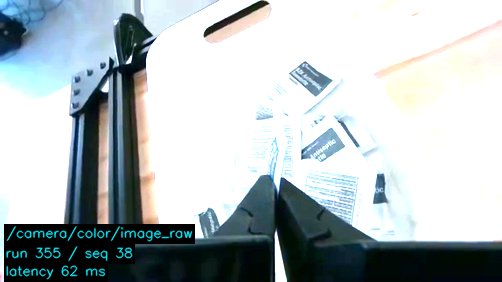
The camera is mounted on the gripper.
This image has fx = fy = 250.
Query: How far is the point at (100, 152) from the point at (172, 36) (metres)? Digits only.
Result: 0.170
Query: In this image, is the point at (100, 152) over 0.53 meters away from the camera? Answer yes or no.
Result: No
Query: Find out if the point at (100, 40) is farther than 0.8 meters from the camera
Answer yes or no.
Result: Yes
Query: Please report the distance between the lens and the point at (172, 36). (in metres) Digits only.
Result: 0.189
